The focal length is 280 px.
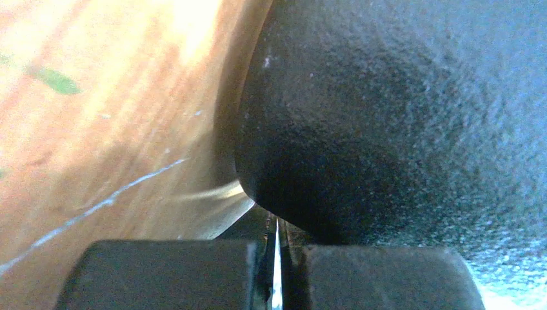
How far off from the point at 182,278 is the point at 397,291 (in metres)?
0.024

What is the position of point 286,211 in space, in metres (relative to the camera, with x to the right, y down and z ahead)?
(0.003, 0.018, 0.094)

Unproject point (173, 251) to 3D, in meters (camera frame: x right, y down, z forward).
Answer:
(-0.013, 0.011, 0.034)

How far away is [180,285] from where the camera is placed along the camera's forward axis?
0.031m

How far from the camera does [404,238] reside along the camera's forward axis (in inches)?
3.04

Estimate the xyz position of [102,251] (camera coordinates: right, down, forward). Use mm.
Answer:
(-22, 11, 34)

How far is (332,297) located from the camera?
0.099 feet

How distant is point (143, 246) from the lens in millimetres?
34

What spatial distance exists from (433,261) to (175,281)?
30 mm

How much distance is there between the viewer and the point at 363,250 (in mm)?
34

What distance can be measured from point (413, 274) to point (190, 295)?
25mm

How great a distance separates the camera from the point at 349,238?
0.084 meters

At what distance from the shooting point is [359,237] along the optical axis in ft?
0.272

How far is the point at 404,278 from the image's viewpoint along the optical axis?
0.103 ft

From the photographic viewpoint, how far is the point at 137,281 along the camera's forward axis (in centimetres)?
3.1
